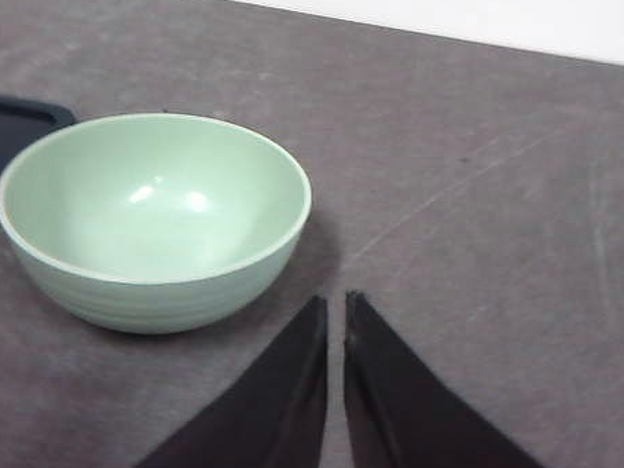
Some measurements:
The green bowl has a width of 123 mm.
